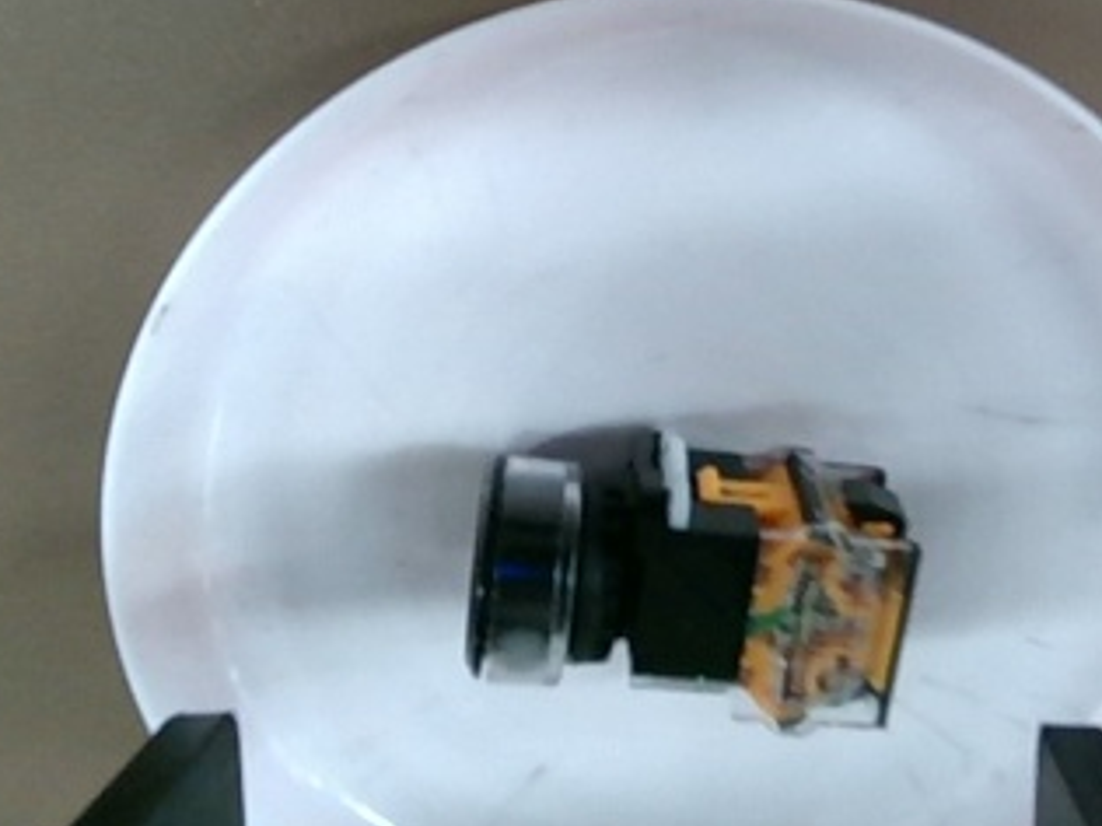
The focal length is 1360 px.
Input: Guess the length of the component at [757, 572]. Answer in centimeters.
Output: The span of the component at [757, 572] along its longest direction is 6.6 cm.
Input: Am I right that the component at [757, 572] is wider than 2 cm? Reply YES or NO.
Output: YES.
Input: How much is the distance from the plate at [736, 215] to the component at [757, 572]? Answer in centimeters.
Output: Between the plate at [736, 215] and the component at [757, 572], the distance is 5.5 cm.
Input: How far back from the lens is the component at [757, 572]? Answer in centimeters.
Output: The image puts the component at [757, 572] at a depth of 20.2 cm.
